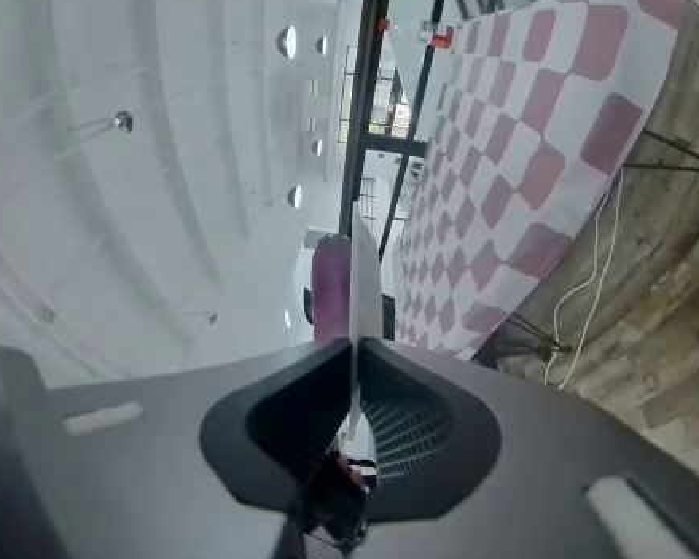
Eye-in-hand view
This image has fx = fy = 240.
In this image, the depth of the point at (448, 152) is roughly 56.8 centimeters.
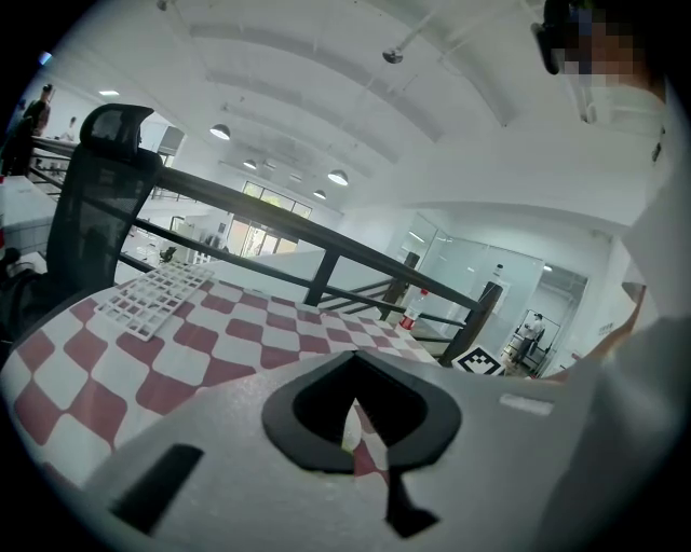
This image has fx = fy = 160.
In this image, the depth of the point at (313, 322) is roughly 52.1 centimeters.
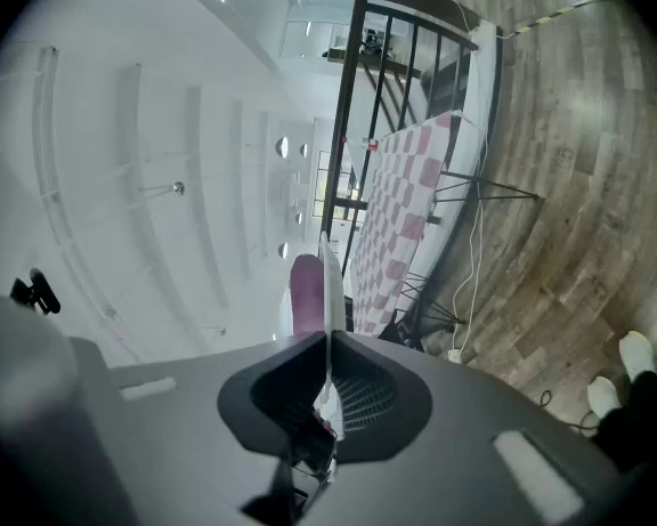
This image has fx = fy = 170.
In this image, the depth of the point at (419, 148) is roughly 44.9 centimeters.
